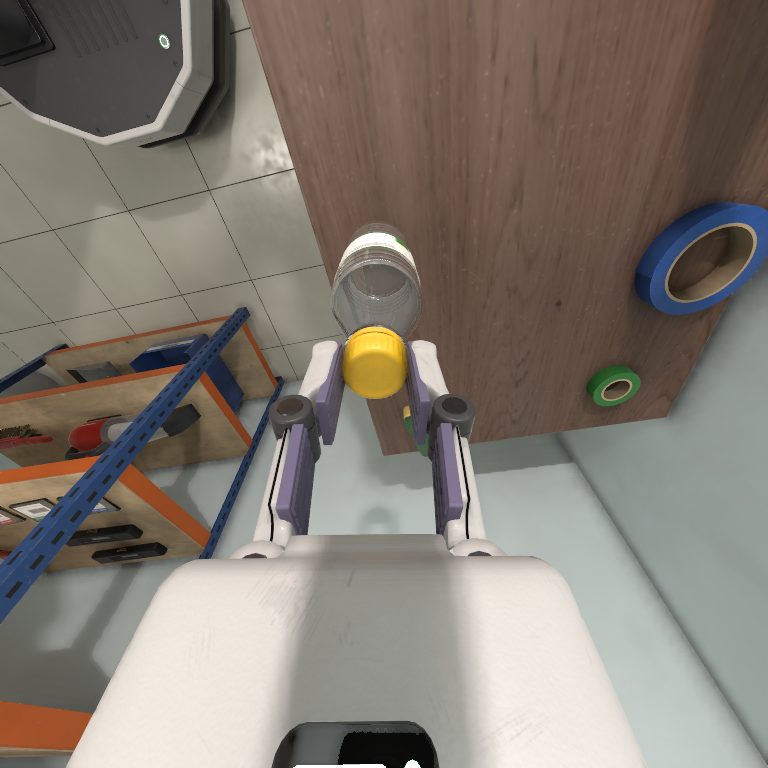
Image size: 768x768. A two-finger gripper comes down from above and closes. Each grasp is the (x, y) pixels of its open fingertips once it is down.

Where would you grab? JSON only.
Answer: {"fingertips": [[583, 400], [638, 365]]}

